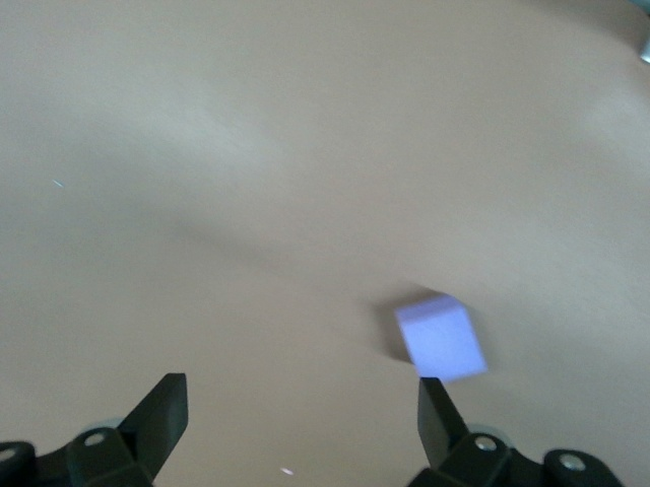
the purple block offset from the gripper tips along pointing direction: 7.4 inches
